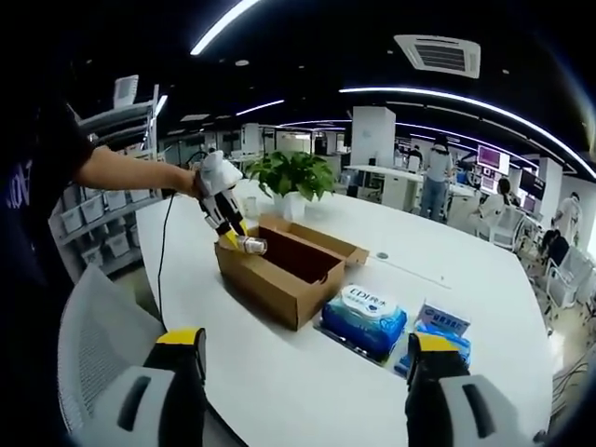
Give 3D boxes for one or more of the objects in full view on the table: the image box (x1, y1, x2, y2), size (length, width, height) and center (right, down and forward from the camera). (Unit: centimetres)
blue wet wipes pack: [321, 285, 407, 359]; [14.3, 7.9, 7.0]; [11.9, 17.6, 30.8] cm

